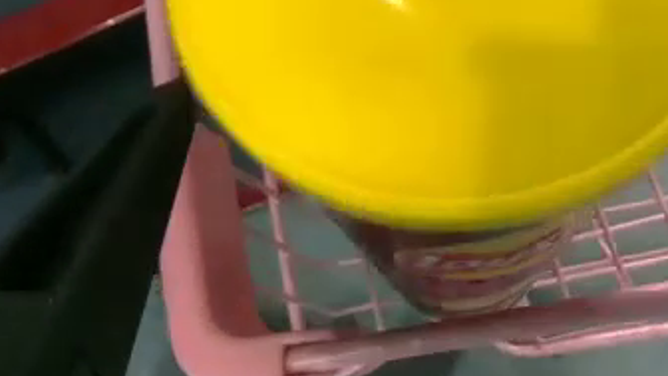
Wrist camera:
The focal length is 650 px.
In camera coordinates, pixel (605, 363) has a depth of 79.8 centimetres.
Along the camera's viewing axis, pixel (8, 188) is 101.8 centimetres out.
Between pixel (201, 188) and pixel (20, 184), the one lying at greater depth is pixel (20, 184).
Along the camera's viewing axis, pixel (36, 116) is 104.0 centimetres out.
The distance from the camera to pixel (12, 130) is 103.9 centimetres.
Pixel (605, 363) and pixel (36, 116) sit about 88.9 centimetres from each other.
From the lens, pixel (175, 275) is about 17.2 centimetres away.
distance from pixel (12, 130) to pixel (201, 188) is roughly 97.2 centimetres
